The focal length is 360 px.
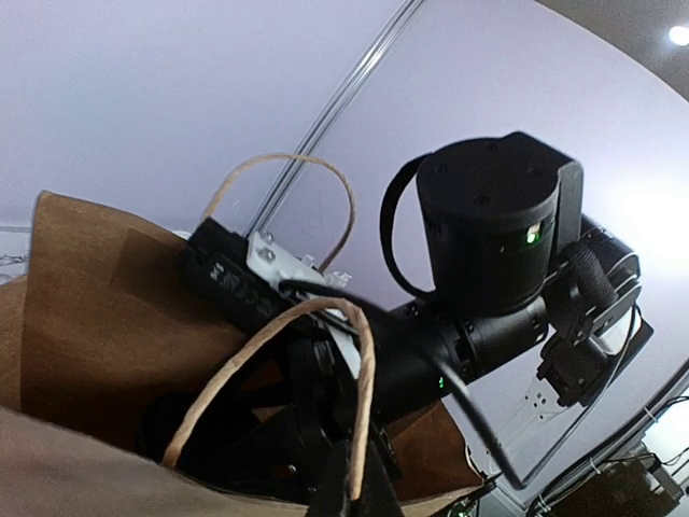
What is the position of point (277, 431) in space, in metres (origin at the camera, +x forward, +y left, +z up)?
(0.140, 0.031, -0.069)

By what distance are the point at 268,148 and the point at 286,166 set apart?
0.099 metres

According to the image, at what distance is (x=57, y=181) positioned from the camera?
473 mm

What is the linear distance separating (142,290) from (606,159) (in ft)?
2.572

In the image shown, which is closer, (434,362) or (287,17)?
(434,362)

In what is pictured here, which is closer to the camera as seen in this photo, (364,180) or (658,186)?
(658,186)

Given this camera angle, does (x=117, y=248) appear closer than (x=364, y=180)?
Yes

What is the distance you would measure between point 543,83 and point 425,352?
747 millimetres

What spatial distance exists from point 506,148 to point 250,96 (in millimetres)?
675

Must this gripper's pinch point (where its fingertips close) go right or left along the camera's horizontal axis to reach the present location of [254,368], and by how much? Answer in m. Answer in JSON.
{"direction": "left", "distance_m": 0.062}

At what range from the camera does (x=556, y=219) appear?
0.140m

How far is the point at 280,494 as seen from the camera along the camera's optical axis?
14.2 cm

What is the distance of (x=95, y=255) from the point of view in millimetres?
151

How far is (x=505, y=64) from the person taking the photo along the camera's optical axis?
0.679 meters

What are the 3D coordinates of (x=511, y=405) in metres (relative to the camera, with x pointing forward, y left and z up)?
(0.691, -0.345, -0.300)

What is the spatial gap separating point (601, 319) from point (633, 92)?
709 millimetres

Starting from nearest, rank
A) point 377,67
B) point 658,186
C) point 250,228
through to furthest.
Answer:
point 658,186 < point 377,67 < point 250,228

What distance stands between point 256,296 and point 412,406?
94mm

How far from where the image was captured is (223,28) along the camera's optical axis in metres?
0.523

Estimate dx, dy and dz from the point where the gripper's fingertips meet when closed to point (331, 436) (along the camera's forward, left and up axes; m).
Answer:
(0.043, 0.009, -0.016)

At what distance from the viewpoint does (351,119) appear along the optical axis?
86.5 centimetres

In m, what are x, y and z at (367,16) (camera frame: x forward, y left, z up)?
(0.727, -0.039, 0.591)

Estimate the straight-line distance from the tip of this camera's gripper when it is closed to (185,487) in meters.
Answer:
0.058

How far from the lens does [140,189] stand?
2.062 ft

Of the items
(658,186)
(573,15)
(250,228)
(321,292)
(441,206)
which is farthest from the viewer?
(250,228)

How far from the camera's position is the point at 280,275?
145 mm

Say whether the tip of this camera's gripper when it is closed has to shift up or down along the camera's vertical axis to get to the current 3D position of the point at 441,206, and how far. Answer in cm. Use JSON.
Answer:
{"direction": "up", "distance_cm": 7.4}
